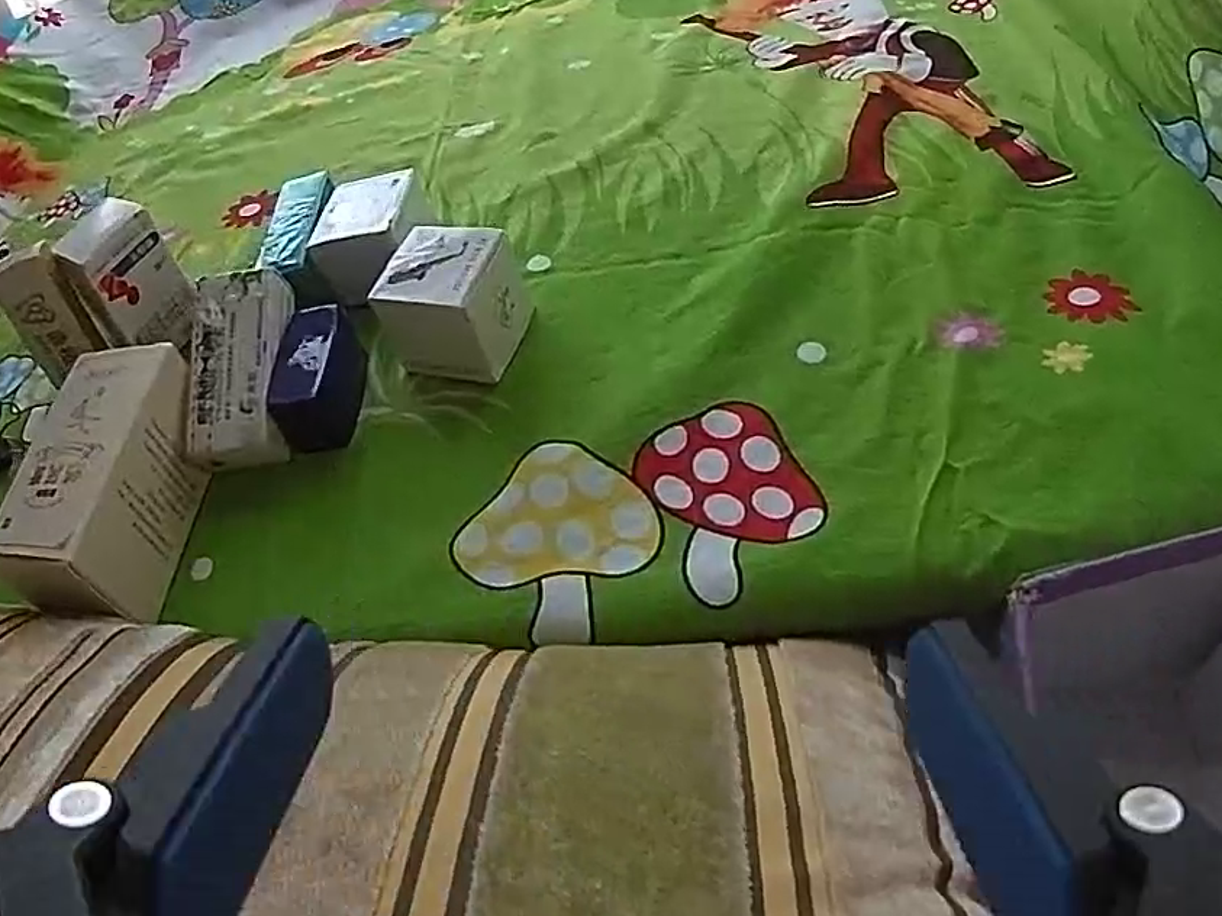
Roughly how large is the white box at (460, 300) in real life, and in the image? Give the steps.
Real size ≈ 5.9 cm
Opposite edges: (373, 286), (530, 312)
Apparent size = √((530 - 373)² + (312 - 286)²) = 159 px
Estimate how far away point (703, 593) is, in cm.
25.1
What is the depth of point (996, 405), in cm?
27.3
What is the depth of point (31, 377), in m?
0.39
